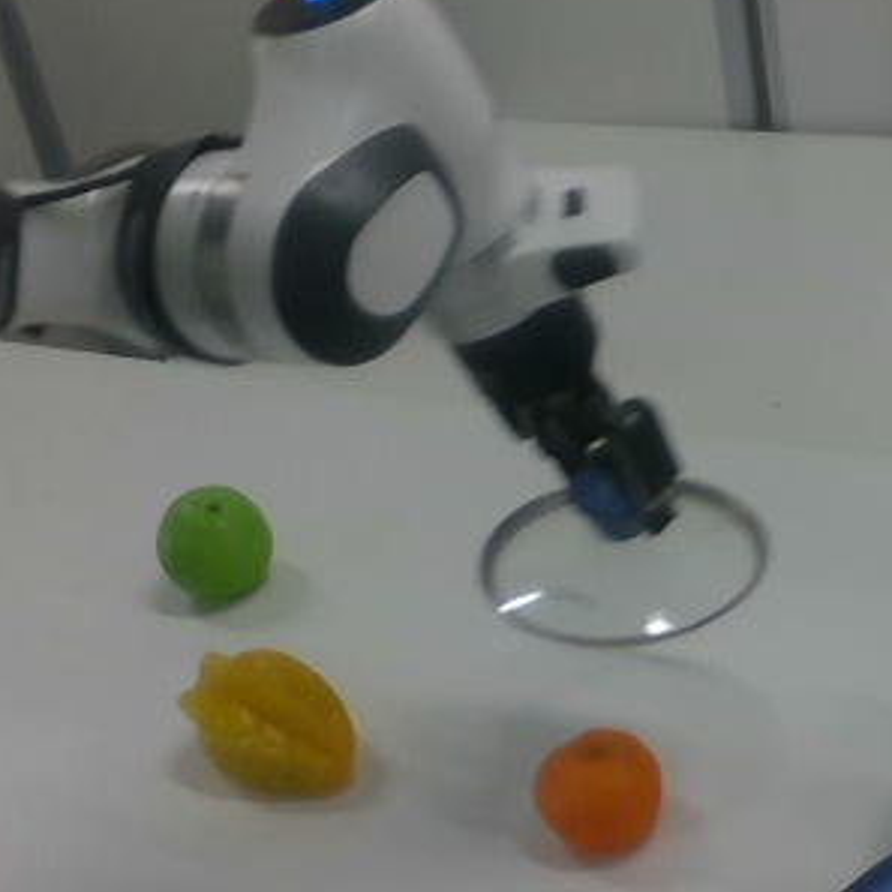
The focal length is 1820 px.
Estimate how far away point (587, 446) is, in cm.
98.4
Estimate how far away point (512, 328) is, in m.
0.93
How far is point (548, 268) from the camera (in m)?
0.89
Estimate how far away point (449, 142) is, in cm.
83.7
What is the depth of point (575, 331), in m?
0.94
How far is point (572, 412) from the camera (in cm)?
97.0
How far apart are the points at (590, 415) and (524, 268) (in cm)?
10.4
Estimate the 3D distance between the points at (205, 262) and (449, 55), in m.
0.15
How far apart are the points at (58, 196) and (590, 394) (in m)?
0.28
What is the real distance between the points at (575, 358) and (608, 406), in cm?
3.2
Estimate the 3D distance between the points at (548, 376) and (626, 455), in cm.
5.9
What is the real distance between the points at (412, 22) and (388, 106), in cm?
4.0
